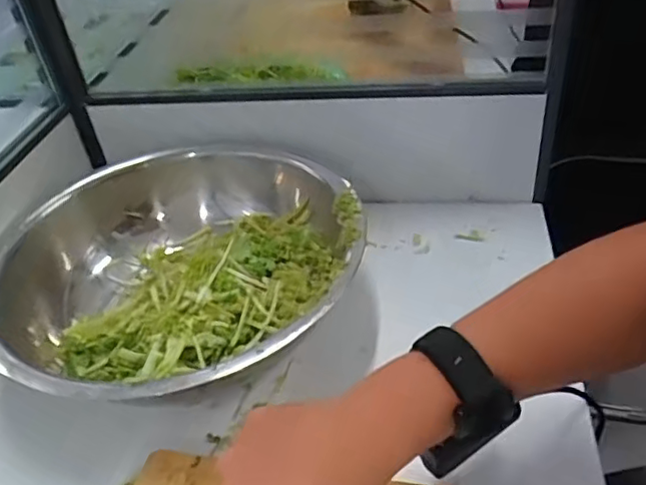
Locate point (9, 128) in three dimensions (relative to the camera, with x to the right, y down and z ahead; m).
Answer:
(-0.348, -0.126, 0.691)

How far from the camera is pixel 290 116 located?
2.080 feet

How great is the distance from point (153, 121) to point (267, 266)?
23.7cm

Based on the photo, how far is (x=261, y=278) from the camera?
52.1cm

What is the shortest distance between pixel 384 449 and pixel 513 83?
390 mm

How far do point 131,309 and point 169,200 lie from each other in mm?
111

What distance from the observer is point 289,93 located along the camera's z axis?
24.26 inches

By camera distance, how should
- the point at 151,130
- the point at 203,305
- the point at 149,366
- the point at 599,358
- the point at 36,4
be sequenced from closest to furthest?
1. the point at 599,358
2. the point at 149,366
3. the point at 203,305
4. the point at 36,4
5. the point at 151,130

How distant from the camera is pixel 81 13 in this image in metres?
0.608

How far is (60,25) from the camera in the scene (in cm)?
61.5

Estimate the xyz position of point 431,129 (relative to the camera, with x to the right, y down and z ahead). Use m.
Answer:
(0.113, -0.117, 0.627)

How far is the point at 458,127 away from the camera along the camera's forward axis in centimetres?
62.0

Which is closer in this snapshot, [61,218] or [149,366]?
[149,366]

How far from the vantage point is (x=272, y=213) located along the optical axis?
624 mm

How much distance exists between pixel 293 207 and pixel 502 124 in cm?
22.8

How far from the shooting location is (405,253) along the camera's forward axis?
615mm

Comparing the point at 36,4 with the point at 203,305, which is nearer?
the point at 203,305

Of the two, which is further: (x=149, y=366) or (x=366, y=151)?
(x=366, y=151)

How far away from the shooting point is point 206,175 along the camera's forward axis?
1.916 feet

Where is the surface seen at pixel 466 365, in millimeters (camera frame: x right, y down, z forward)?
(80, 69, 338)

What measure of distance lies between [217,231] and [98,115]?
179mm

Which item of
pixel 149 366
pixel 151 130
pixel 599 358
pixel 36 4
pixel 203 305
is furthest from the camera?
pixel 151 130

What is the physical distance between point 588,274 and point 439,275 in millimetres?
270
